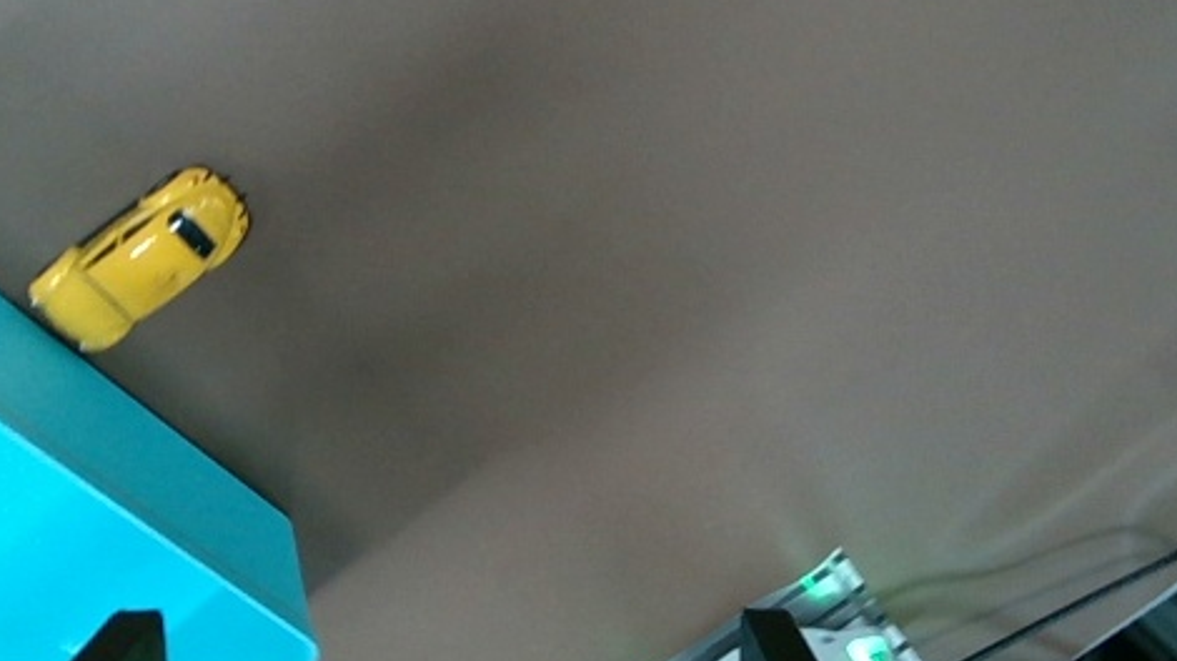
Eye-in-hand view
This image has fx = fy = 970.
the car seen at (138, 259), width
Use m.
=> Somewhere near 0.046 m.
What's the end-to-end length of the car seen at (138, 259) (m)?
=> I'd put the car seen at (138, 259) at 0.108 m.
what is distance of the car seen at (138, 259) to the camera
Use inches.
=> Close to 17.3 in.
